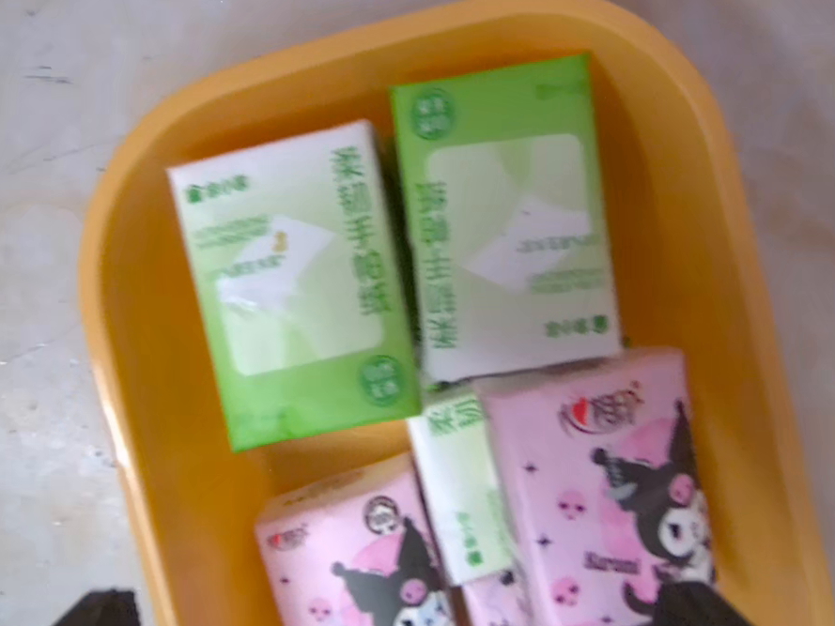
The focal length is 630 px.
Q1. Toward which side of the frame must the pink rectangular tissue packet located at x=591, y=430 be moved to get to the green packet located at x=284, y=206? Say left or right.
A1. left

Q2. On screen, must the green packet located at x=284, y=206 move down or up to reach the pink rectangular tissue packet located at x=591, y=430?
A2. down

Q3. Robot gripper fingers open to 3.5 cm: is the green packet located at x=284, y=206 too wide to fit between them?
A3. yes

